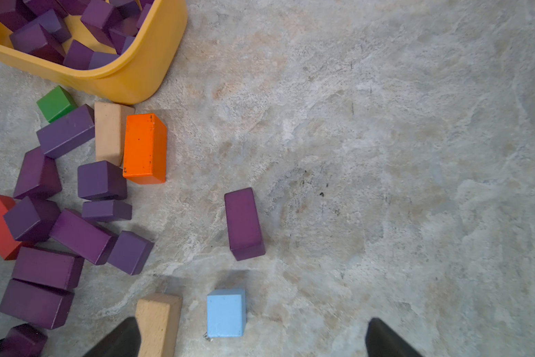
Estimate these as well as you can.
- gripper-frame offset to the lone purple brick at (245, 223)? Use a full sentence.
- The TCP reaches the lone purple brick at (245, 223) after a tool-frame translation of 15 mm left, 37 mm down and 135 mm forward.
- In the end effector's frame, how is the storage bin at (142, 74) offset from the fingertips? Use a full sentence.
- Using the gripper's own axes, the move from the fingertips to the storage bin at (142, 74) is 120 mm left, 88 mm up and 201 mm forward.
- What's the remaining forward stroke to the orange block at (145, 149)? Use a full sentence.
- For the fingertips to be even with the orange block at (145, 149), the arm must advance 169 mm.
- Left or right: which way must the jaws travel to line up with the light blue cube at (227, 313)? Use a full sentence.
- The light blue cube at (227, 313) is positioned to the gripper's left.
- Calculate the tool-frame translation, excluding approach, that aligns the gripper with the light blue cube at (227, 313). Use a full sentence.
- Aligning the claw with the light blue cube at (227, 313) in the gripper's own frame takes 29 mm left and 91 mm down.
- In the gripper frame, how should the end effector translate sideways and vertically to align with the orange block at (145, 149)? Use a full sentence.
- Aligning the claw with the orange block at (145, 149) in the gripper's own frame takes 116 mm left and 24 mm up.
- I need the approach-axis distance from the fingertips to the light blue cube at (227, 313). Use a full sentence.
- The forward distance from the fingertips along the gripper's axis to the light blue cube at (227, 313) is 80 mm.
